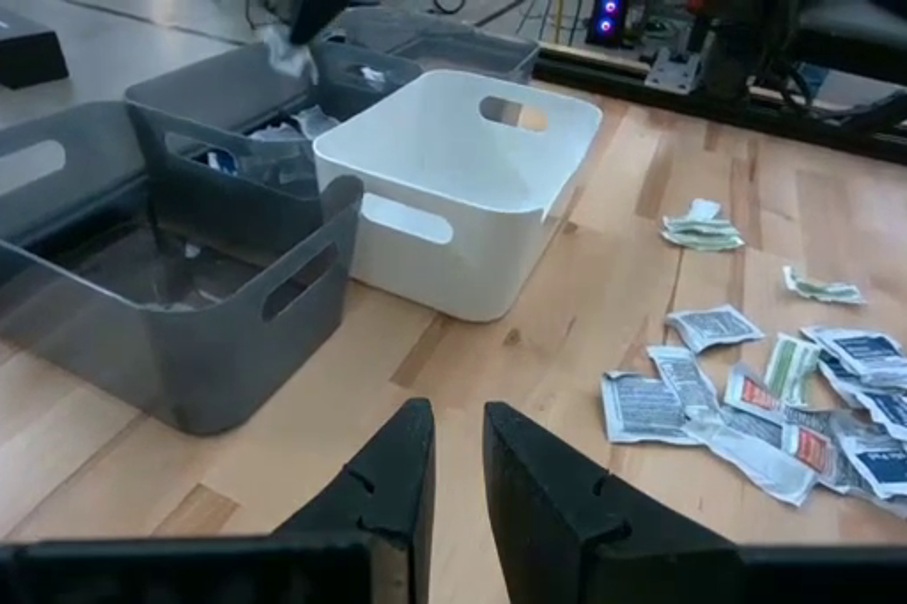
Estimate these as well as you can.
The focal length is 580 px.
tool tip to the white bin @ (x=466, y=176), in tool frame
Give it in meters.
0.036 metres right, 0.007 metres up, 0.407 metres forward.
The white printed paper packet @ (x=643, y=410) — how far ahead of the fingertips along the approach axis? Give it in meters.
0.178 metres.
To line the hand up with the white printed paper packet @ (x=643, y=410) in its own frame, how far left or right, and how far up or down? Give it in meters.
0.115 metres right, 0.093 metres down.
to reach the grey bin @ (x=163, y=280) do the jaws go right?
No.
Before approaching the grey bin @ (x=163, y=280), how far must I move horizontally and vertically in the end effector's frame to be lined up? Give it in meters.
0.169 metres left, 0.044 metres down.
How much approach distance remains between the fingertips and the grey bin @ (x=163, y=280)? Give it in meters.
0.258 metres.
